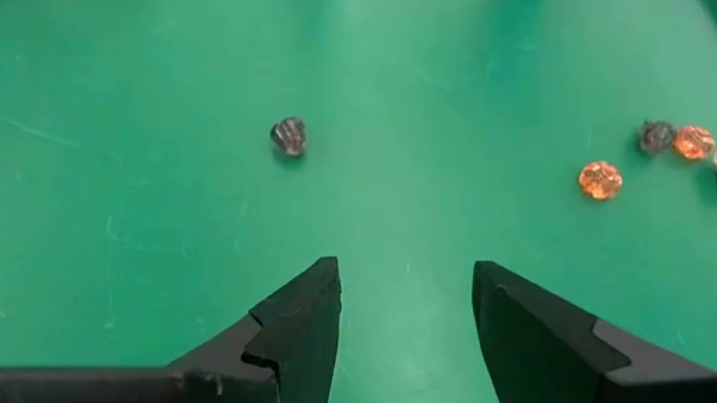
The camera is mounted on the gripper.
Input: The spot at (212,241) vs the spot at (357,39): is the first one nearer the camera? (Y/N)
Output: Y
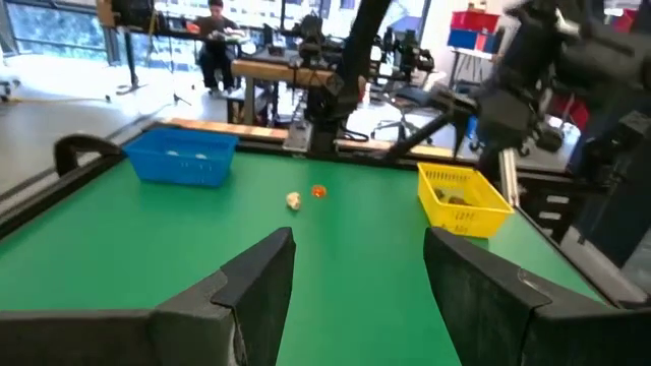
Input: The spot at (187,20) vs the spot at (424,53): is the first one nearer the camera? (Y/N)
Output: N
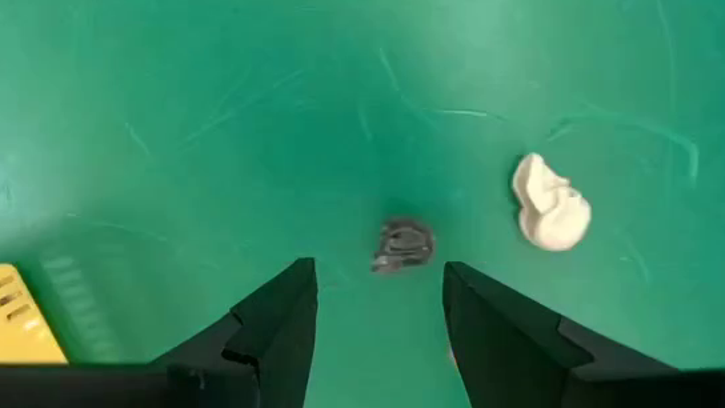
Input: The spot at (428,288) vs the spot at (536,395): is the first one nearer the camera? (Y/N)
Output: N
